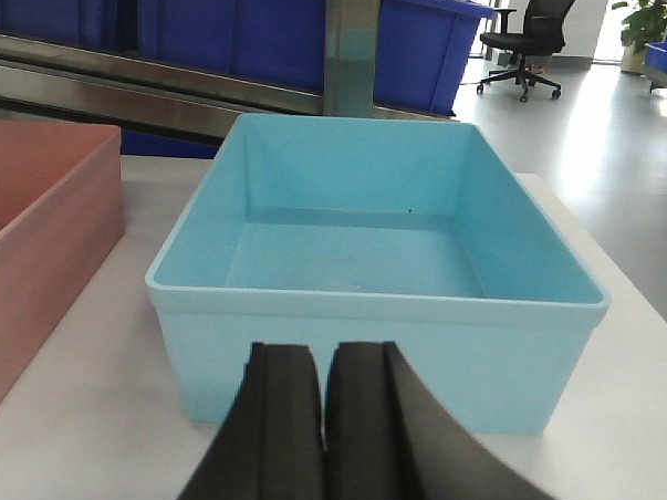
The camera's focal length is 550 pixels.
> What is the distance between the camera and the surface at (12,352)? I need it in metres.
approx. 0.351 metres
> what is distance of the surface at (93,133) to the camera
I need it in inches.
approx. 19.0 inches
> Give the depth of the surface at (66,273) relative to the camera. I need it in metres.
approx. 0.411 metres
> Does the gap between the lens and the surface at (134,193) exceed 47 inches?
nope
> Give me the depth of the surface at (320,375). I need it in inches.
approx. 12.5 inches
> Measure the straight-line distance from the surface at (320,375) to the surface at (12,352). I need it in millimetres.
approx. 199 millimetres
